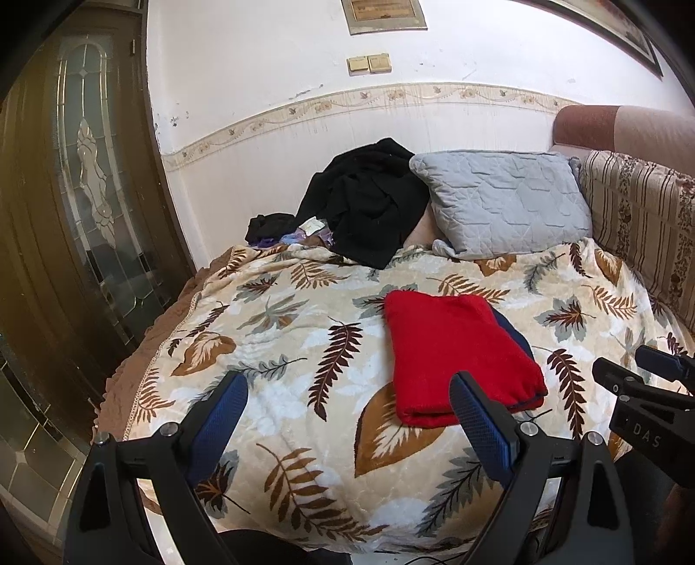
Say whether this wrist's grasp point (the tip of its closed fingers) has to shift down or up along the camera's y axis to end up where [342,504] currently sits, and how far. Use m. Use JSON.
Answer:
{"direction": "down", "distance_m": 0.195}

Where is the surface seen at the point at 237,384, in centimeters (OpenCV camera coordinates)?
(-4.6, 3.6, 10.3)

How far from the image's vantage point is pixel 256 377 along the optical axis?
1.312ft

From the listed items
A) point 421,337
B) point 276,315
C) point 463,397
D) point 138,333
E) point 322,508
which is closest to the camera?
point 463,397

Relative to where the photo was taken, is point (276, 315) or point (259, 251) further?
point (259, 251)

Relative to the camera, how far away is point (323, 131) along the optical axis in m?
0.939

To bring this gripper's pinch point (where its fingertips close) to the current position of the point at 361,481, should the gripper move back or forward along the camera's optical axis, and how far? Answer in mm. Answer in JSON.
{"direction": "forward", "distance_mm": 122}

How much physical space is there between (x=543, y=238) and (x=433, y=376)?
60.7cm

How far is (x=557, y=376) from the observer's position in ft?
0.980

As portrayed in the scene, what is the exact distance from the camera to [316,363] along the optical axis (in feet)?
1.407

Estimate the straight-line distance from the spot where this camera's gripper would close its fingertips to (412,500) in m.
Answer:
0.219

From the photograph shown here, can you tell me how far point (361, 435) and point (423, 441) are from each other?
0.256ft

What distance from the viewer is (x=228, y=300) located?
690 millimetres

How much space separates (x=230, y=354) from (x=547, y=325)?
24.12 inches

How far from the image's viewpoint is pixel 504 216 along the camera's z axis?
0.613m

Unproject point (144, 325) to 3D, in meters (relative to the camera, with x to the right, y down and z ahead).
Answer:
(-0.877, 0.113, 0.914)

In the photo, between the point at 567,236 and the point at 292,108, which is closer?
the point at 567,236

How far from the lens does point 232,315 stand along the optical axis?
613 mm

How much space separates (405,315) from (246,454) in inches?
12.60

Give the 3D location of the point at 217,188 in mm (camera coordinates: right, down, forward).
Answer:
(-629, -540, 1111)

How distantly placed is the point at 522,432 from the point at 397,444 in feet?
0.838

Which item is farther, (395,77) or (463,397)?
(395,77)

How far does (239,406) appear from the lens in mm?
103

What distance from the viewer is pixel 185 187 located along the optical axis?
1.114 m

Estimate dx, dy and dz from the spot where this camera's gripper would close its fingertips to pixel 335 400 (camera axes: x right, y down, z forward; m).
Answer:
(-0.015, 0.108, 0.229)

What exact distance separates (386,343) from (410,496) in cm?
26.4

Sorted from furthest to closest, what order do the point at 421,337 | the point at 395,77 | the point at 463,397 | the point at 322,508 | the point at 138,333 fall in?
the point at 138,333 > the point at 395,77 > the point at 421,337 > the point at 322,508 > the point at 463,397
